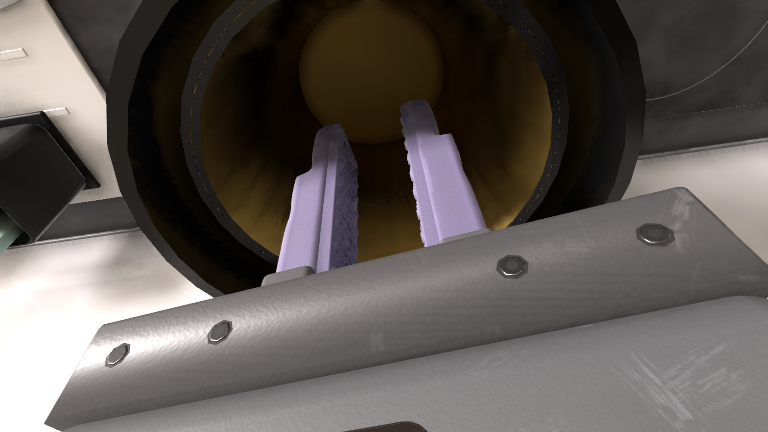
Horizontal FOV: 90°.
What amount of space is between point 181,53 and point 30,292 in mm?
518

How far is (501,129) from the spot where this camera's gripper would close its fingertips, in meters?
0.053

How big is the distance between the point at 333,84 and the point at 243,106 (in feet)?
0.205

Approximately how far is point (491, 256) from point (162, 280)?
47.4cm

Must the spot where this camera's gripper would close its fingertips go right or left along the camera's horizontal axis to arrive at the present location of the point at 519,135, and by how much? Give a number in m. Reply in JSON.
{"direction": "right", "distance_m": 0.056}

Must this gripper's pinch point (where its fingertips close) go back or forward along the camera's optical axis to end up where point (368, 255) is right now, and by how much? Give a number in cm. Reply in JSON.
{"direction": "forward", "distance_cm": 3.4}

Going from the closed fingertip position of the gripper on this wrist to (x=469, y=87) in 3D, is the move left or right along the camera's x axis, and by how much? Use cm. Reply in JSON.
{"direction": "right", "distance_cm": 4.2}

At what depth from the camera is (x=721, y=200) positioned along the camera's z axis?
0.418 metres

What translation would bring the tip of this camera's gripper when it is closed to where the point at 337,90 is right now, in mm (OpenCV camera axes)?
(-22, -34, 51)

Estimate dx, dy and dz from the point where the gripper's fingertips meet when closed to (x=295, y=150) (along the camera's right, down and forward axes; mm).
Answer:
(-41, -1, 41)

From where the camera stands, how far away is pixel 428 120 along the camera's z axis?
12.6 cm

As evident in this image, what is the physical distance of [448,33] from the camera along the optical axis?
0.545 ft

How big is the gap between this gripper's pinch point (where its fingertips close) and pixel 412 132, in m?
0.029

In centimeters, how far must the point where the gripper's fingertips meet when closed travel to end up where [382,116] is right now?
6.7

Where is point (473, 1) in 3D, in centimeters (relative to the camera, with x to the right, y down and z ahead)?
(2.6, -6.2, 11.2)

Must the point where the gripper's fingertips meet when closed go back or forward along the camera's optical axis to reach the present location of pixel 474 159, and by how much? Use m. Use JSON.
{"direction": "forward", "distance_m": 0.030}

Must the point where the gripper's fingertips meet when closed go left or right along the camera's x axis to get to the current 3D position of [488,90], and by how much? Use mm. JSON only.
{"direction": "right", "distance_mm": 47}

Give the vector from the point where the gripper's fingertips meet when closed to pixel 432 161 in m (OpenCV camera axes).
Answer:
(0.016, 0.016, -0.042)

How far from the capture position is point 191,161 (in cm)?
13.0

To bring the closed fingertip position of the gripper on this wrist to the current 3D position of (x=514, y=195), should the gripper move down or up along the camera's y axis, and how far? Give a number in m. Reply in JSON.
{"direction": "down", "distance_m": 0.023}
